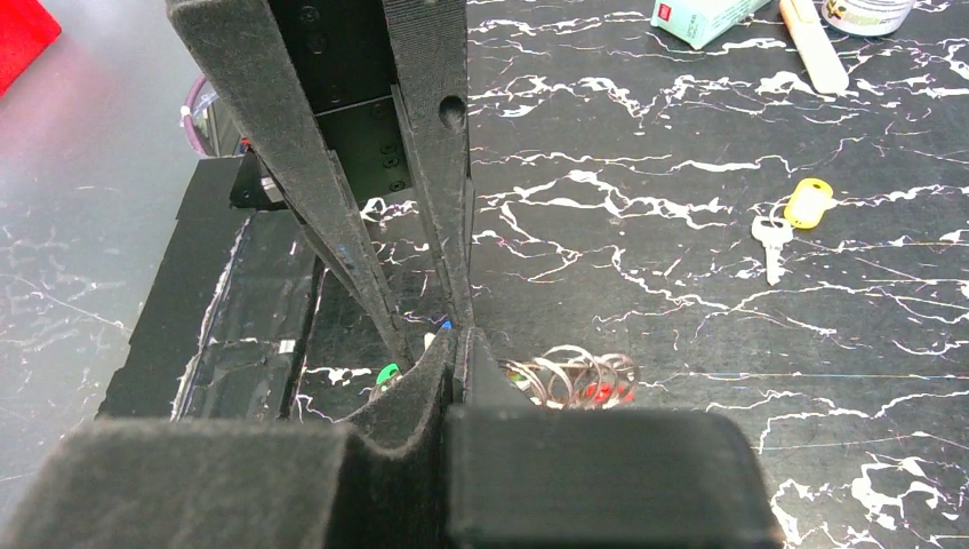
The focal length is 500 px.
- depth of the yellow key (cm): 33.8
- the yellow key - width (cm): 2.3
